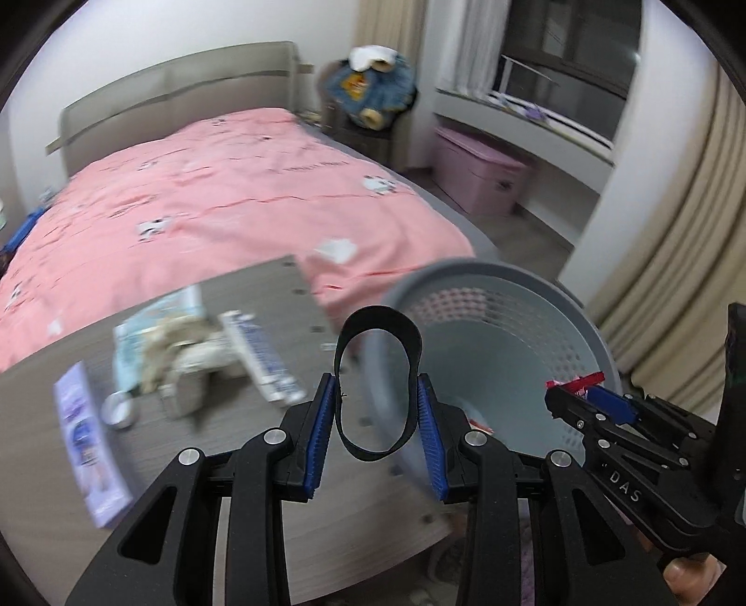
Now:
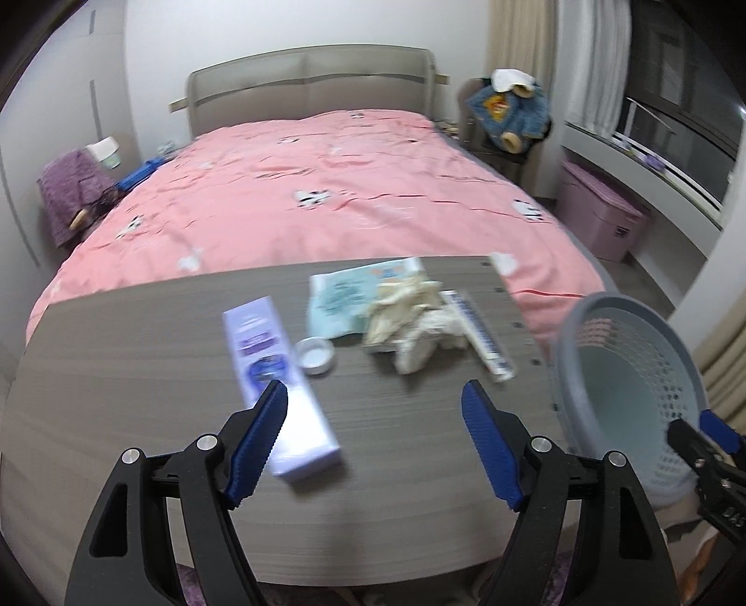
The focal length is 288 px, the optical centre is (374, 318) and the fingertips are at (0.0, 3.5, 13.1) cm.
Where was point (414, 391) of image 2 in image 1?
[201, 430]
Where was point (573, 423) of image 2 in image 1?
[383, 437]
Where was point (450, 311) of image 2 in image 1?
[223, 337]
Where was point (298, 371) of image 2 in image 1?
[103, 430]
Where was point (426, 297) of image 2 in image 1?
[184, 333]
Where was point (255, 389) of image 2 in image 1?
[76, 453]
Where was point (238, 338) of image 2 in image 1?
[63, 407]
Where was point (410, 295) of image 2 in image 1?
[158, 339]
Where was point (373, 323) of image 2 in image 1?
[147, 371]
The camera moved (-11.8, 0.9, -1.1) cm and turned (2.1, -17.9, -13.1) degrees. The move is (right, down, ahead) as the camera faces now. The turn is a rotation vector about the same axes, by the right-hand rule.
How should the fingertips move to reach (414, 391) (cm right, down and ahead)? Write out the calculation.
In image 1: (201, 430)
Lens distortion: too large to triangulate
Estimated depth ≈ 21.7 cm
Right of the camera ≈ 3.1 cm
Down from the camera ≈ 5.7 cm
From the fingertips = (right, down, depth) − fingertips = (3.1, 5.7, 21.7) − (0.0, 3.5, 13.1) = (3.1, 2.2, 8.6) cm
Is that point where the fingertips would close? no
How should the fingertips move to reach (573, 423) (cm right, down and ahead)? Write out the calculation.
In image 1: (383, 437)
Lens distortion: too large to triangulate
Estimated depth ≈ 17.9 cm
Right of the camera ≈ 16.0 cm
Down from the camera ≈ 8.4 cm
From the fingertips = (right, down, depth) − fingertips = (16.0, 8.4, 17.9) − (0.0, 3.5, 13.1) = (16.0, 4.9, 4.8) cm
Is that point where the fingertips would close? no
